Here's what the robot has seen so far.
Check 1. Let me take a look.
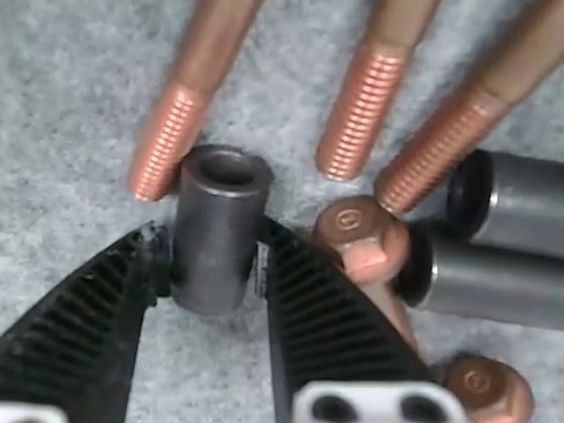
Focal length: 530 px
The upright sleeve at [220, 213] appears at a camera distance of 11.8 cm.
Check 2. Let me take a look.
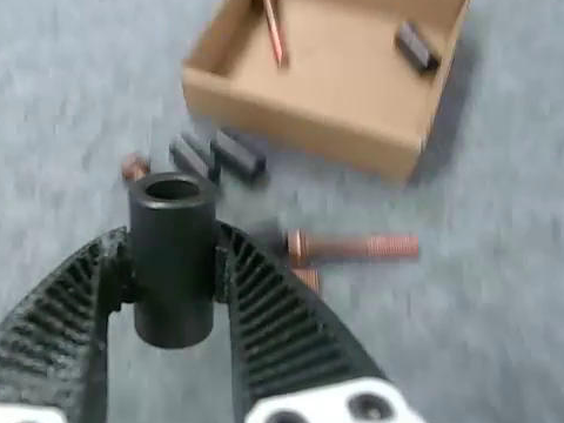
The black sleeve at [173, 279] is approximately 2.0 cm in width.
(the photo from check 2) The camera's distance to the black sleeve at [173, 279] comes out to 11.9 cm.
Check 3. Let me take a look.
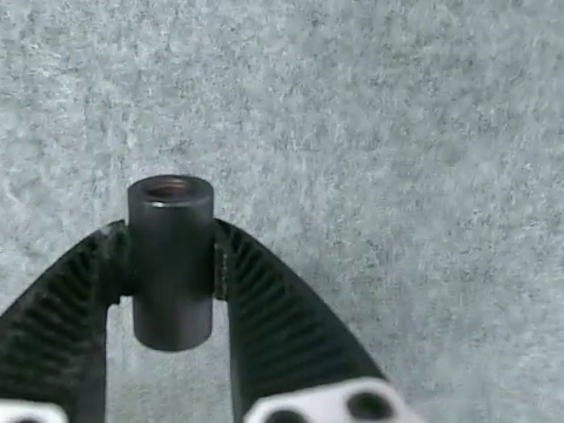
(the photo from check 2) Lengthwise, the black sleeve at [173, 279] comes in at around 4.2 cm.
